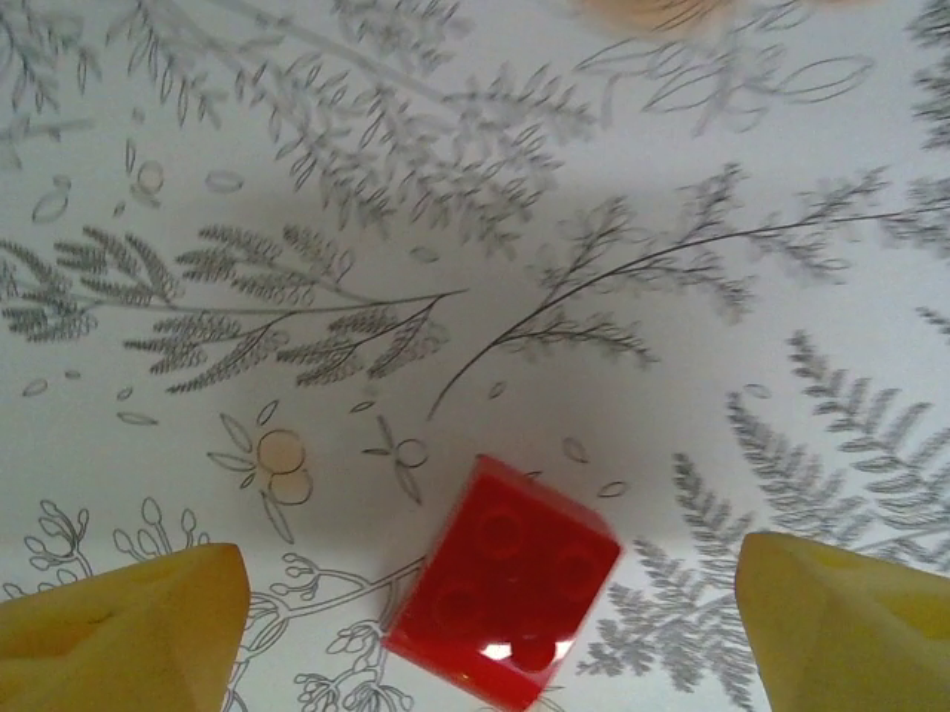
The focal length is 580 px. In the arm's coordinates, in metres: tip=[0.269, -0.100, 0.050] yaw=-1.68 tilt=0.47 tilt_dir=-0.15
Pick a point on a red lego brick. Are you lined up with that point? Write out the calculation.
Red lego brick: at (523, 559)
Going straight down, the gripper lands at: (489, 542)
Gap right in the image ≈ 0.006 m
Gap up in the image ≈ -0.003 m
Image right, in the arm's axes = (cos(yaw), sin(yaw)) = (cos(-1.68), sin(-1.68)) = (-0.109, -0.994)
Image up, in the arm's axes = (-sin(yaw), cos(yaw)) = (0.994, -0.109)
Move = gap right × image right + gap up × image up = 0.006 × (-0.109, -0.994) + (-0.003) × (0.994, -0.109) = (-0.004, -0.006) m
Target = tip + move = (0.269, -0.100) + (-0.004, -0.006) = (0.265, -0.106) m
Distance to move = √((-0.004)² + (-0.006)²) = 0.007 m
Lined up (within 0.02 m)? 0.007 < 0.02, so yes
